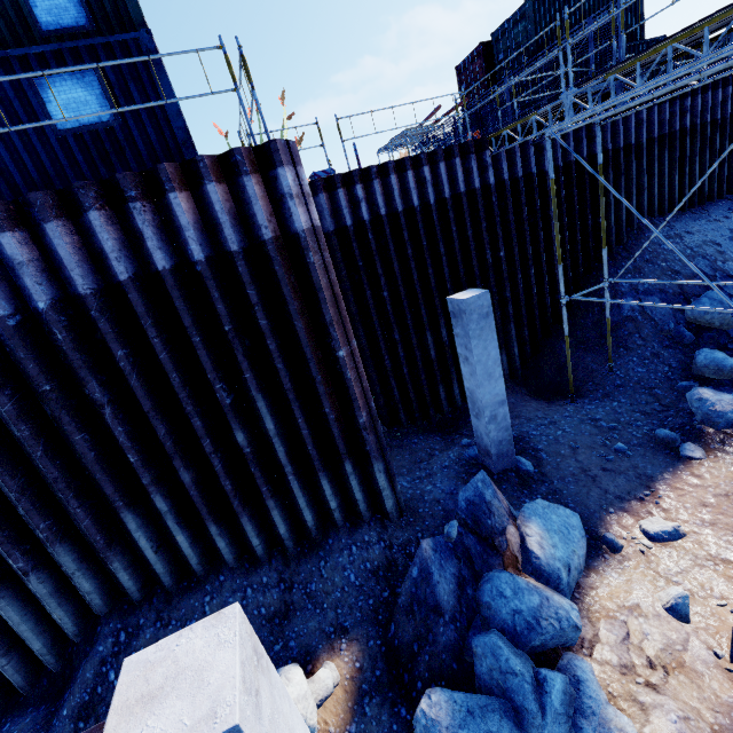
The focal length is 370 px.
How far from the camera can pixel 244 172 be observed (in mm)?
5086

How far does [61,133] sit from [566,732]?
11.1 m

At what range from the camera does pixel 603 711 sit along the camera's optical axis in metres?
4.01

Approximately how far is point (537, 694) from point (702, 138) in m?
17.6

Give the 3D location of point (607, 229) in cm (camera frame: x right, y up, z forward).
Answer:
(822, 467, 1250)

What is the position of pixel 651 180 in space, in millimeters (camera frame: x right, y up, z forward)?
(9762, 6383, 12570)

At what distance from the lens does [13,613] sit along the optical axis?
5.51 meters

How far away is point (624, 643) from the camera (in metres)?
4.88

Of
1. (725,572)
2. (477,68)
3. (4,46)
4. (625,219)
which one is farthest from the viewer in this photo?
(477,68)

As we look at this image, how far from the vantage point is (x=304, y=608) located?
250 inches

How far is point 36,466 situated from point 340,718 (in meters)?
5.59

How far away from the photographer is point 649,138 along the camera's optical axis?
478 inches

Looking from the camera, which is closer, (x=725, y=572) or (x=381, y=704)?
(x=381, y=704)

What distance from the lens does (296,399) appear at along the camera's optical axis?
6.12 meters

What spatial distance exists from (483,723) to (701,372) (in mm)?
10058

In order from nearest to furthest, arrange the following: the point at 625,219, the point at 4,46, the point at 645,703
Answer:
the point at 645,703 < the point at 4,46 < the point at 625,219

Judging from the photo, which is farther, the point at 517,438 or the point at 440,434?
the point at 440,434

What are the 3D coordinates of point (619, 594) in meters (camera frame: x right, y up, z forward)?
(3.80, -3.43, 5.51)

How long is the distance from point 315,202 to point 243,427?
6.20m

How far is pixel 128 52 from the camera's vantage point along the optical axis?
20.6 feet

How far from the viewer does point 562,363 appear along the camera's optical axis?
12.3m

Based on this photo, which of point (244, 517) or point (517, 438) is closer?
point (244, 517)

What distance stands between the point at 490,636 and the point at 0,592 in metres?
7.02
